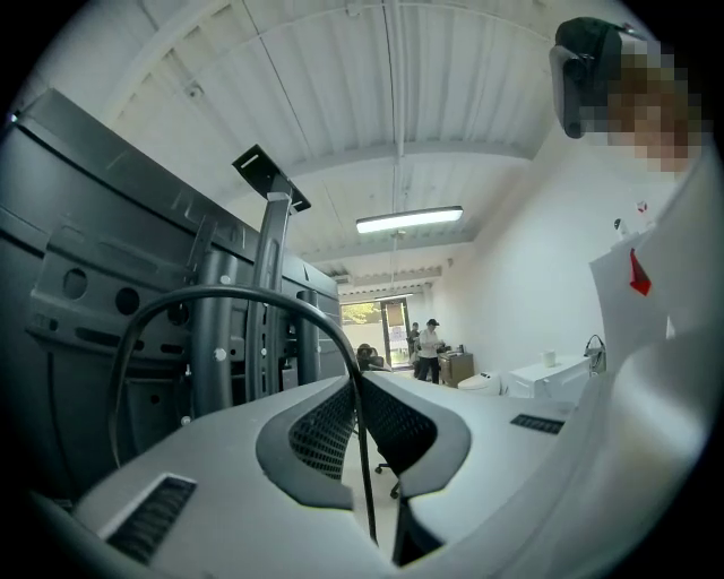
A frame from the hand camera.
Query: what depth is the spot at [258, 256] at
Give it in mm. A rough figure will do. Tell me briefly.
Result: Somewhere near 309 mm.
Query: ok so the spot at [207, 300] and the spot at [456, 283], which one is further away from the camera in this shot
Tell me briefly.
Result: It would be the spot at [456, 283].
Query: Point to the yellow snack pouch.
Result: The camera can't see the yellow snack pouch from here.
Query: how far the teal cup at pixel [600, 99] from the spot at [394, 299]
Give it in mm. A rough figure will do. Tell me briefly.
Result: I can't tell, because I don't see any teal cup.
